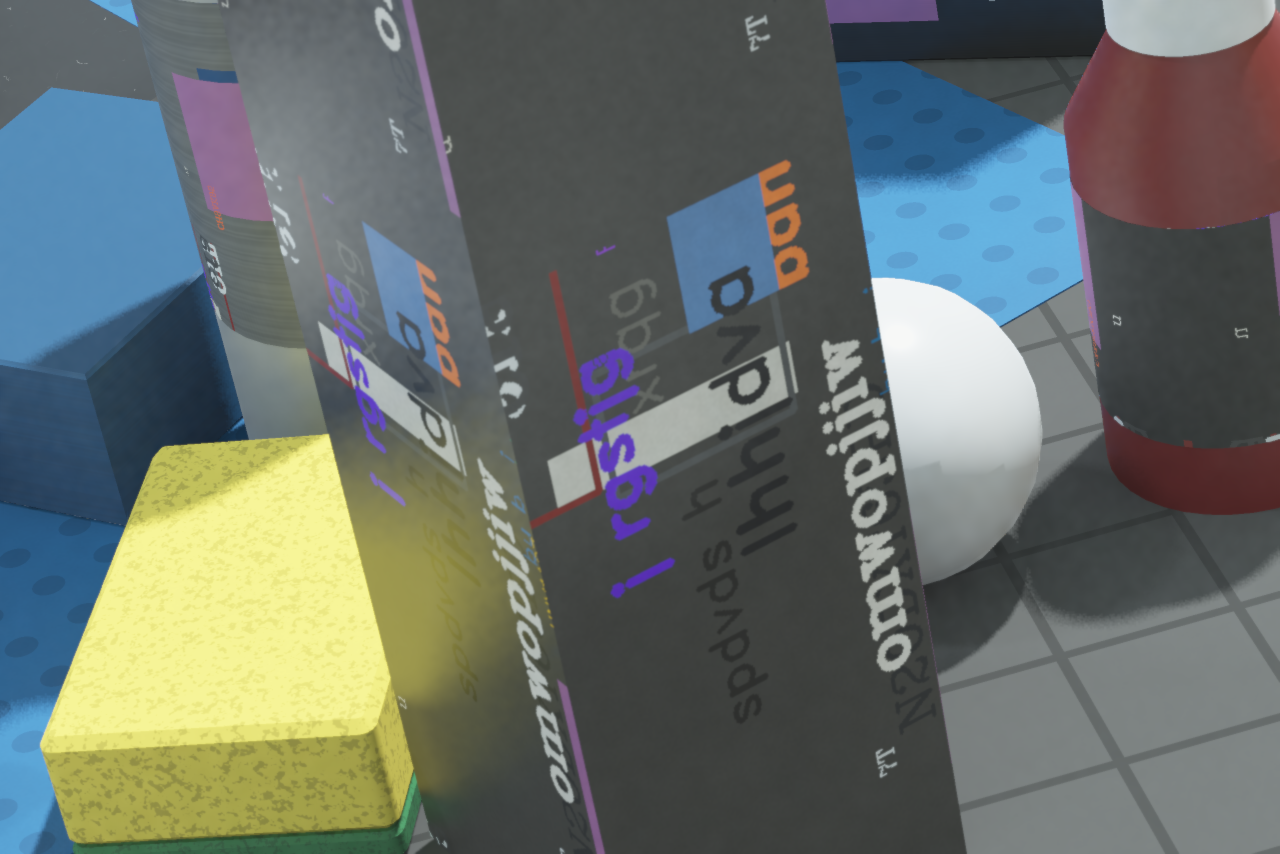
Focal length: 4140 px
* **the sponge at (233,671) / the surface at (1063,86) distance:** 0.275 metres
* **measured depth of the surface at (1063,86):** 0.910 metres
* **the surface at (849,401) depth:** 0.641 metres
* **depth of the sponge at (233,671):** 0.724 metres
* **direct distance the surface at (422,626)–the surface at (364,600):** 0.058 metres
